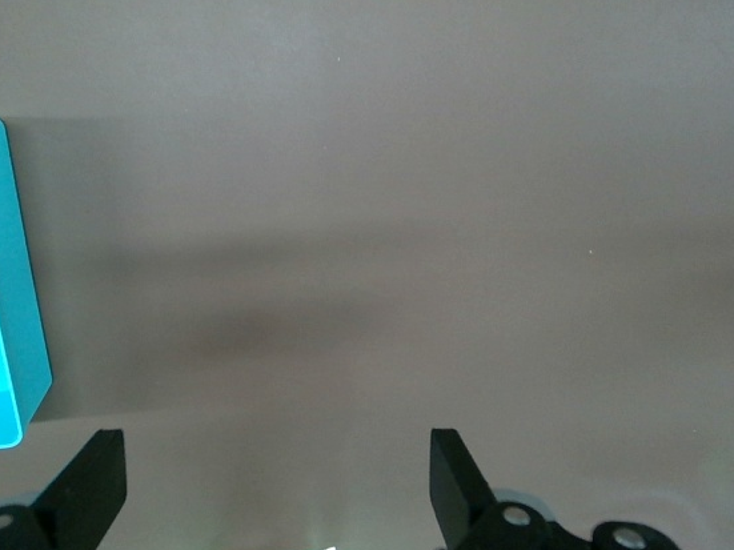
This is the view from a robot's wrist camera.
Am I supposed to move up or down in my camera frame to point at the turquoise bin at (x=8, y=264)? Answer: Up from the camera's view.
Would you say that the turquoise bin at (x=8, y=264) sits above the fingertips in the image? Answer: Yes.
